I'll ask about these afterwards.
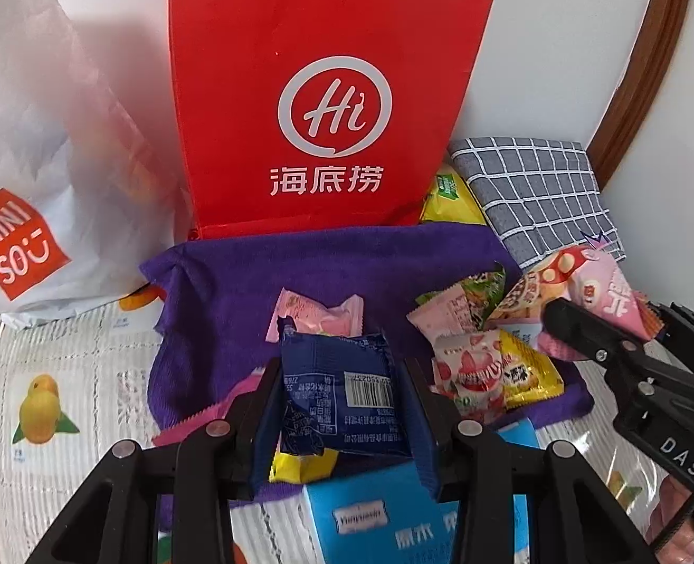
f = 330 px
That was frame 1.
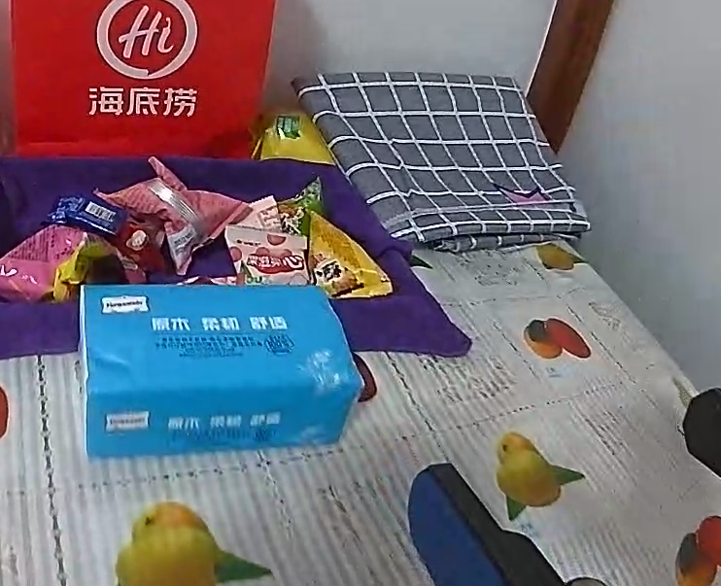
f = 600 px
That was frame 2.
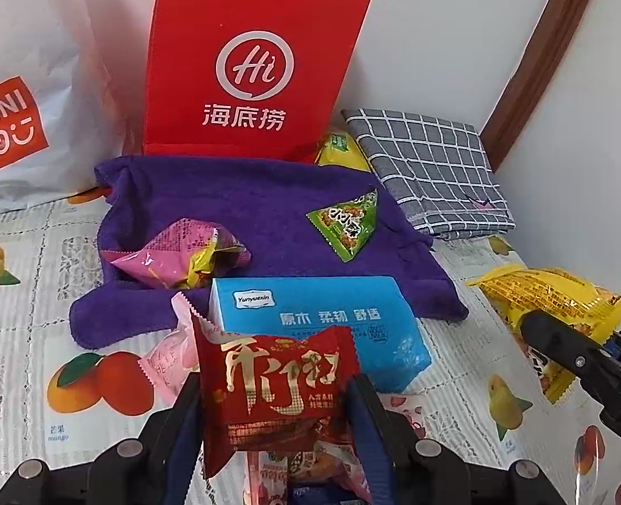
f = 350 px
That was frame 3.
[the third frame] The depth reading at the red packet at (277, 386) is 10.3 centimeters.
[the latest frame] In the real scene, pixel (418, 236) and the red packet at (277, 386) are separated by 34.4 centimeters, point to point.
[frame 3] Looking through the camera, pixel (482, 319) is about 39.5 centimeters away.
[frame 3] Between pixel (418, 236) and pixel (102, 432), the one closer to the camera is pixel (102, 432).
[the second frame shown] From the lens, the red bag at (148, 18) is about 43.4 centimeters away.
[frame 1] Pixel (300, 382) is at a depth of 10.0 centimeters.
